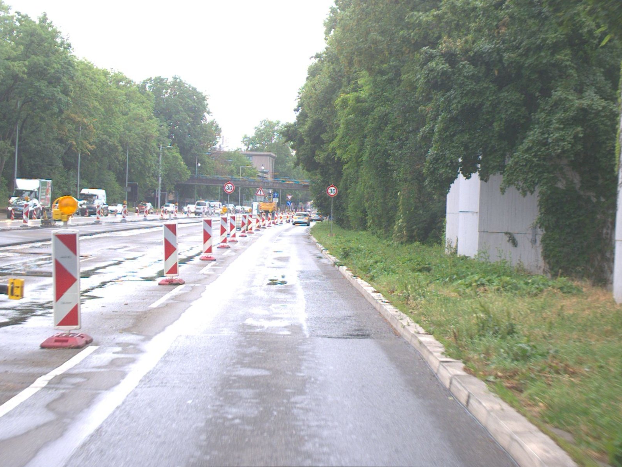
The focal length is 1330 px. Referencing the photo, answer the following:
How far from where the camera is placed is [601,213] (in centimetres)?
2778

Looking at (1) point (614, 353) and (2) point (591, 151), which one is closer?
(1) point (614, 353)

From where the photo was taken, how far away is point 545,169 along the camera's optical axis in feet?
87.7

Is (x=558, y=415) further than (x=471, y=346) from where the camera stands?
No

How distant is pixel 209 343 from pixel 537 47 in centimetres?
1511

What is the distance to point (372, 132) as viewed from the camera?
185 feet

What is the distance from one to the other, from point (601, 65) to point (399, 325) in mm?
15863

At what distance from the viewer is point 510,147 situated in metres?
28.3

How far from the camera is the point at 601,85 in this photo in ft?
90.1

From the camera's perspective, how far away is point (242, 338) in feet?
51.6

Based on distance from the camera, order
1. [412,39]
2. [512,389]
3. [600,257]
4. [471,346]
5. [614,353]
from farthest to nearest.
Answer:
[412,39] → [600,257] → [471,346] → [614,353] → [512,389]

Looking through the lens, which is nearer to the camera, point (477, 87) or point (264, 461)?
point (264, 461)

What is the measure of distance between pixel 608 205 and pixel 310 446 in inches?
791

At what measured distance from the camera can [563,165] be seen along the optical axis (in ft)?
92.3

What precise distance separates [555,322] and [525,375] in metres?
6.25

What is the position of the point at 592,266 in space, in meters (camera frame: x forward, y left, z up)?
(27.85, -5.87, -0.69)

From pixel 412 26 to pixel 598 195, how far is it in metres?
10.3

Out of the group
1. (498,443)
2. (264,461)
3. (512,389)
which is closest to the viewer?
(264,461)

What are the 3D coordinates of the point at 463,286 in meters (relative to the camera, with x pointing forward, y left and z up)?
(24.09, -2.76, -0.95)

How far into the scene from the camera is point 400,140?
46.3 meters

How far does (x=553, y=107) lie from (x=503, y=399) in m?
17.8

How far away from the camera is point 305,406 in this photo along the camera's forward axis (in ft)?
34.4

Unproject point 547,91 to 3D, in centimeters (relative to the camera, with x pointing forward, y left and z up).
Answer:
(2800, -498, 297)
